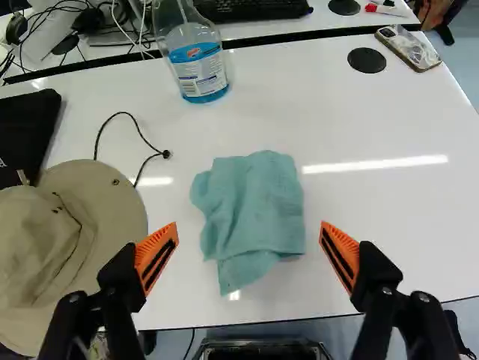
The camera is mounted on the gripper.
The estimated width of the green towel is 6.6 inches.
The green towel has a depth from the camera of 10.9 inches.
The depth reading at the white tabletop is 11.5 inches.
